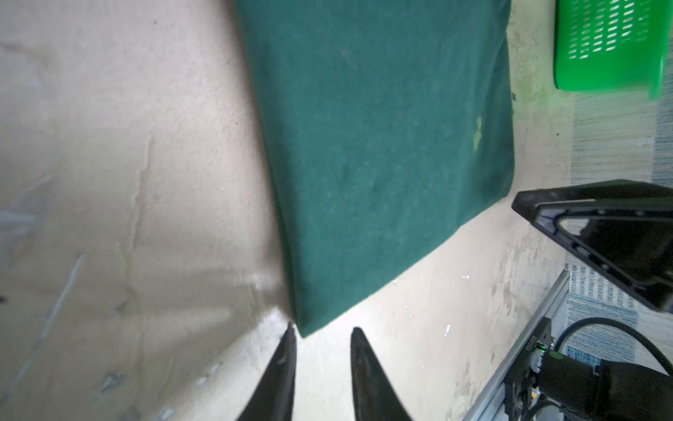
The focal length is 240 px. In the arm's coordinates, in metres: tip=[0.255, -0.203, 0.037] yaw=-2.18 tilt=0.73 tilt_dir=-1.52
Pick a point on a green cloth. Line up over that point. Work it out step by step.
Green cloth: at (382, 79)
Where the gripper would land: (296, 318)
Offset right in the picture ≈ 0.038 m
Offset up in the picture ≈ 0.107 m
Picture right, in the arm's axes = (cos(yaw), sin(yaw)) = (cos(-2.18), sin(-2.18)) = (-0.572, -0.820)
Picture up, in the arm's axes = (-sin(yaw), cos(yaw)) = (0.820, -0.572)
Move = offset right * picture right + offset up * picture up = 0.038 * (-0.572, -0.820) + 0.107 * (0.820, -0.572) = (0.066, -0.092) m
Goal = tip + move = (0.255, -0.203) + (0.066, -0.092) = (0.321, -0.295) m
Distance to move = sqrt(0.066^2 + (-0.092)^2) = 0.113 m
Lined up before the move (within 0.02 m)? 0.113 >= 0.02, so no
